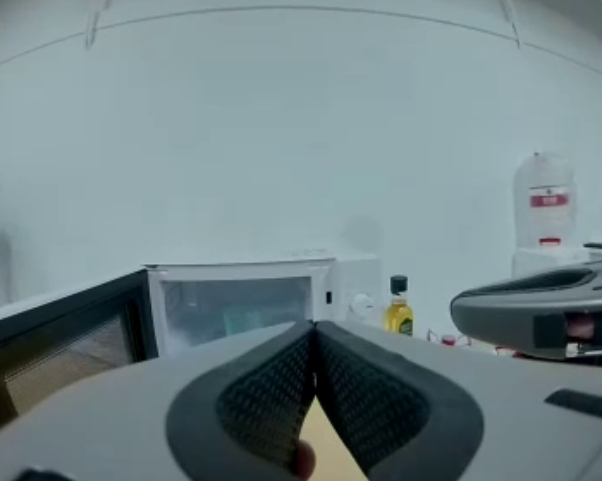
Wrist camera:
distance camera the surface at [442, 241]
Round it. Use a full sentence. The camera sees the surface at [442, 241] at a depth of 1.15 meters.
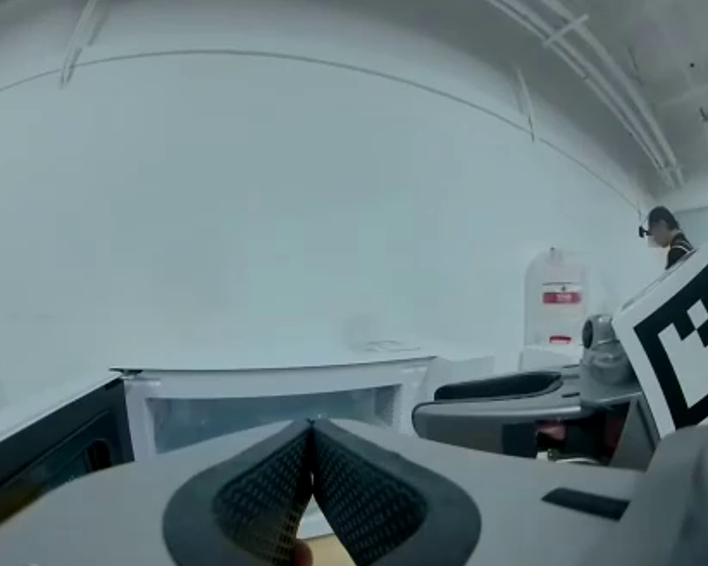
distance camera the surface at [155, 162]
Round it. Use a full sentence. The camera sees the surface at [155, 162] at a depth of 0.71 meters.
